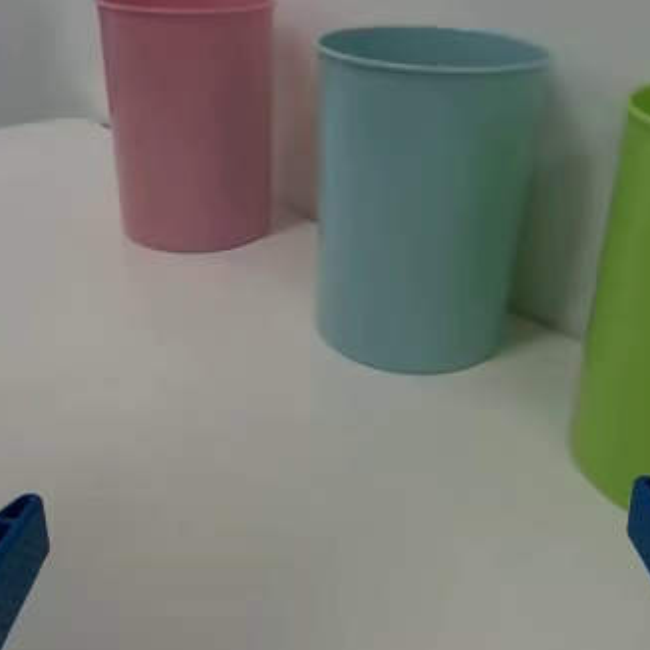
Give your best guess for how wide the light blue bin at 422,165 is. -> 14.2 cm.
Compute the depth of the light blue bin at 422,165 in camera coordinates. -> 50.0 cm.
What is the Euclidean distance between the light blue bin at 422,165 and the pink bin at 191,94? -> 26.4 cm.
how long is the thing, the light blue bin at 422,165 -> 26.4 cm.
